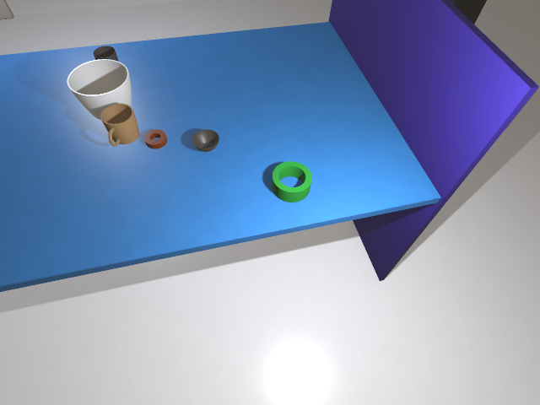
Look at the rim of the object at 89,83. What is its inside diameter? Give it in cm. roughly 17.3 cm
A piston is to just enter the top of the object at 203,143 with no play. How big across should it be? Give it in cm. roughly 7.8 cm
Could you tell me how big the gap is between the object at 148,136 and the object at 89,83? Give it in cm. roughly 12.7 cm
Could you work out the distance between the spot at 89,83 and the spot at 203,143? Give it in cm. roughly 44.5 cm
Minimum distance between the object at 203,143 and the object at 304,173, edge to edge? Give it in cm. roughly 19.6 cm
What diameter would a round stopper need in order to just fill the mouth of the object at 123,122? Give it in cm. roughly 8.5 cm
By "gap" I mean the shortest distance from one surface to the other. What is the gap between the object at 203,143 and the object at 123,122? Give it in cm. roughly 18.0 cm
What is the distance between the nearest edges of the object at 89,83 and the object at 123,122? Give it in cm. roughly 1.7 cm
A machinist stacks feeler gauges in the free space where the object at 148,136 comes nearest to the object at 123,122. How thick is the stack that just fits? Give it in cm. roughly 2.7 cm
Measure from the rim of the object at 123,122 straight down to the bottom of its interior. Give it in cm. roughly 8.4 cm
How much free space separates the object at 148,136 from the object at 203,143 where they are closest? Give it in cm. roughly 9.2 cm
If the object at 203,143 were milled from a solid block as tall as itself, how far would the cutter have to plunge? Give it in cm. roughly 3.4 cm
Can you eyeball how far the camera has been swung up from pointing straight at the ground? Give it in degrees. roughly 34 degrees
